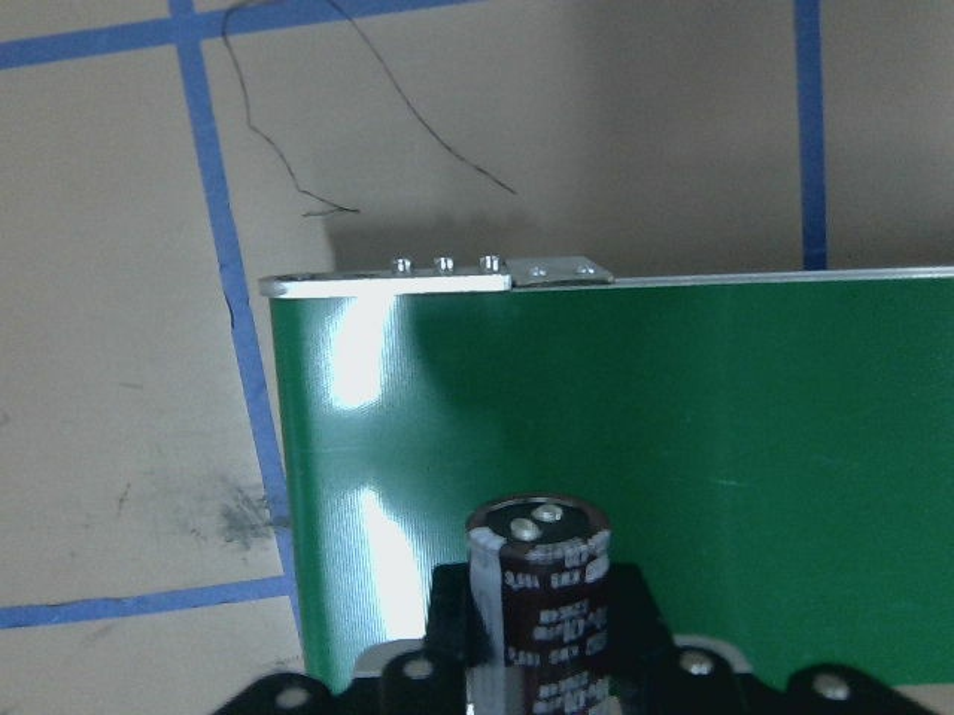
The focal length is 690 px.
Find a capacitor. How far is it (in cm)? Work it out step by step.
Pixel: (538, 559)
Edge pixels: (474, 604), (607, 604)
Span in pixels = 607 - 474 = 133 px
Physical span ≈ 2.7 cm
Distance = focal length × physical span / span in pixels = 690 × 2.7 / 133 = 14.0 cm
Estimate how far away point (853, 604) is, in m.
0.250
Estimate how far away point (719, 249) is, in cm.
28.8
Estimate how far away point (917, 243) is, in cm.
28.8
